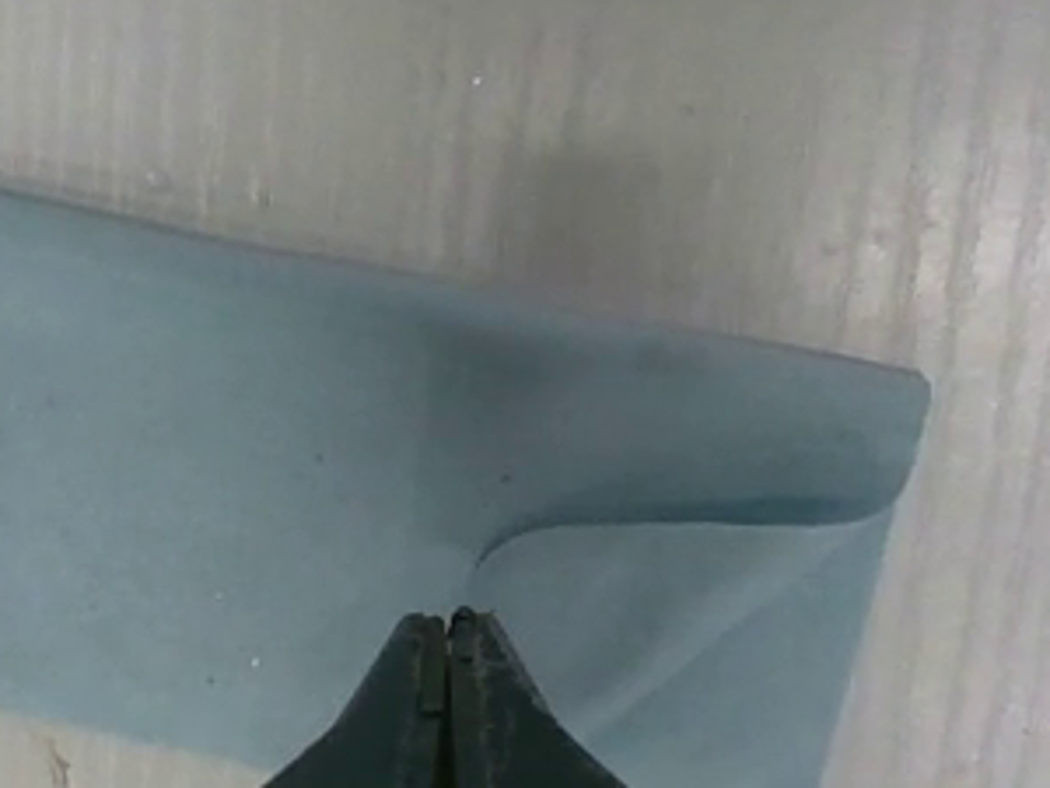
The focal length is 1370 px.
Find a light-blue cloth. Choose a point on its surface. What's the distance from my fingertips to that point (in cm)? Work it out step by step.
Where the fingertips would meet: pixel (450, 633), depth ≈ 14.9 cm
Light-blue cloth: pixel (113, 474), depth ≈ 17.8 cm
Forward = object depth - fingertip depth = 17.8 - 14.9 = 2.9 cm
Right of the fingertips ≈ -4.4 cm
Down from the fingertips ≈ -1.7 cm
Total distance = sqrt(forward^2 + right^2 + down^2) = sqrt(2.9^2 + (-4.4)^2 + (-1.7)^2) = 5.5 cm
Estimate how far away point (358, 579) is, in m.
0.177
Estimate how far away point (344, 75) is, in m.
0.162
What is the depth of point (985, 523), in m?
0.157
